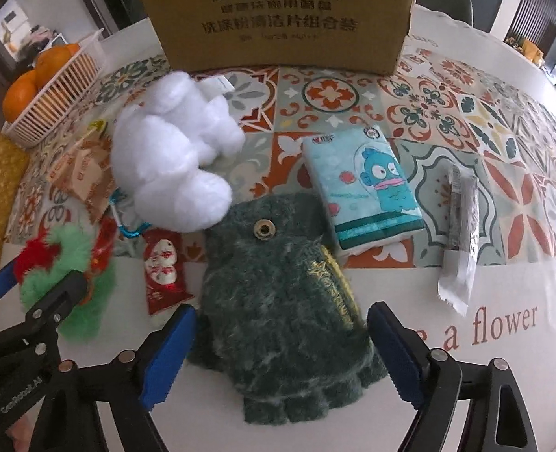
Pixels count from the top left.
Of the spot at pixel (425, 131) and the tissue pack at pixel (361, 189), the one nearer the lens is the tissue pack at pixel (361, 189).
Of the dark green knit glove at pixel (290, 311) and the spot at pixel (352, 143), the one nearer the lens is the dark green knit glove at pixel (290, 311).
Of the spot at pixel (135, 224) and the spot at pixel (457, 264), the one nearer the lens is the spot at pixel (457, 264).
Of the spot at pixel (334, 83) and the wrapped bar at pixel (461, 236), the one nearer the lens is the wrapped bar at pixel (461, 236).
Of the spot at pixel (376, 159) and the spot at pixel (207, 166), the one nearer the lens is the spot at pixel (376, 159).
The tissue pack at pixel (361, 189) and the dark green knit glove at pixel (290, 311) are 71 millimetres apart.
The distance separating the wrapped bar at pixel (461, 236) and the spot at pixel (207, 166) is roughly 181 millimetres.
